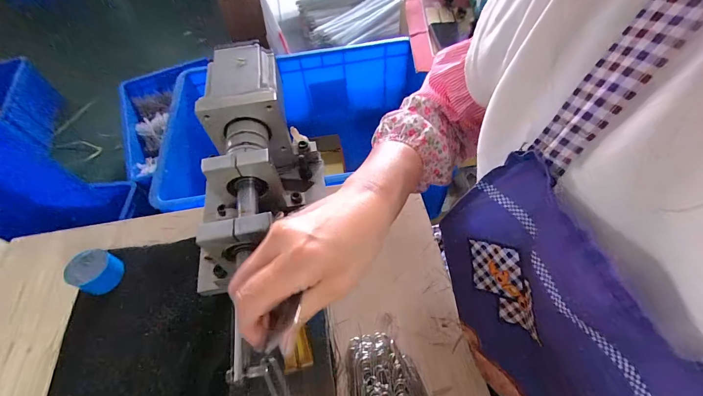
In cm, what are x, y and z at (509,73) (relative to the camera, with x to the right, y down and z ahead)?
(10.9, -8.5, 21.9)

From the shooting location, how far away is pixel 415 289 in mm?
402

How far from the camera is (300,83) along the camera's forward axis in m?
0.864

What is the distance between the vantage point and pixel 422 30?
800 mm

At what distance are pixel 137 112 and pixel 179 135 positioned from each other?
0.806 m

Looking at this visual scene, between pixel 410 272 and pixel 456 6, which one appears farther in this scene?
pixel 456 6

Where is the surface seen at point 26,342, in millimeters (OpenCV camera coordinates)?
(-380, 169, 373)

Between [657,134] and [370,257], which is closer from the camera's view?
[657,134]

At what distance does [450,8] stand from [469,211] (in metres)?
0.789

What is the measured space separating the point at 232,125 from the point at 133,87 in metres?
1.470

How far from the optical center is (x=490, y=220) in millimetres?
236

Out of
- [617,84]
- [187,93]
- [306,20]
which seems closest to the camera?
[617,84]

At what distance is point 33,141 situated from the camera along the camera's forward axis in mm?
1384

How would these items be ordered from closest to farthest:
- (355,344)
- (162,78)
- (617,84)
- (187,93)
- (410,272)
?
(617,84)
(355,344)
(410,272)
(187,93)
(162,78)

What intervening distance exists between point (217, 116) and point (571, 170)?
308 millimetres

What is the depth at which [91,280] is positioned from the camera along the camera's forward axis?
381 mm

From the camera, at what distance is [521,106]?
0.720ft

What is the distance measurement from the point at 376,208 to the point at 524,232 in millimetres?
101

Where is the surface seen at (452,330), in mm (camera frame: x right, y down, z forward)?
(118, 155, 372)

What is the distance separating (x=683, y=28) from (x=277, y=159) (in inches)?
13.58

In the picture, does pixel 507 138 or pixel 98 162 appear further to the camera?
pixel 98 162

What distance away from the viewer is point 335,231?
20.6cm

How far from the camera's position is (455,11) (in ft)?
2.716
